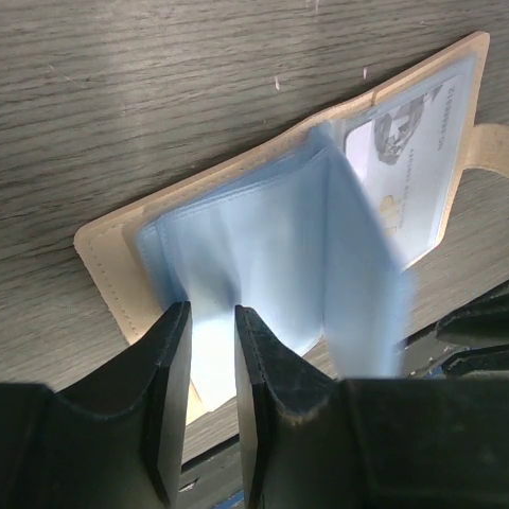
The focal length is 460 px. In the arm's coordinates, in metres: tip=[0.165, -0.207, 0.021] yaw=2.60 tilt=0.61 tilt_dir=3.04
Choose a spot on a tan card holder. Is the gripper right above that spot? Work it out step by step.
Tan card holder: at (497, 148)
Going straight down, the gripper lands at: (204, 307)
Gap right in the image ≈ 0.141 m
Gap up in the image ≈ 0.027 m
Image right, in the arm's axes = (cos(yaw), sin(yaw)) = (cos(2.60), sin(2.60)) = (-0.857, 0.516)
Image up, in the arm's axes = (-sin(yaw), cos(yaw)) = (-0.516, -0.857)
Move = gap right × image right + gap up × image up = 0.141 × (-0.857, 0.516) + 0.027 × (-0.516, -0.857) = (-0.135, 0.050) m
Target = tip + move = (0.165, -0.207) + (-0.135, 0.050) = (0.030, -0.157) m
Length of the move = √((-0.135)² + 0.050²) = 0.144 m
Lined up (within 0.02 m)? 0.144 ≥ 0.02, so no
